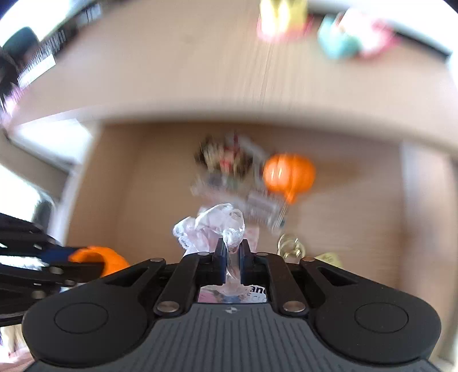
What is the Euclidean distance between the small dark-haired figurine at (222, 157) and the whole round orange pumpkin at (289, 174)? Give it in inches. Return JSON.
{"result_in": 3.6}

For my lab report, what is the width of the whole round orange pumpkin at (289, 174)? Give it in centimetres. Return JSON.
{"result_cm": 5.8}

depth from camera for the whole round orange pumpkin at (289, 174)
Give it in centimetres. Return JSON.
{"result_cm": 22.0}

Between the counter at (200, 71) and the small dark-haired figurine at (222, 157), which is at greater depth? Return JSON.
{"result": "small dark-haired figurine"}

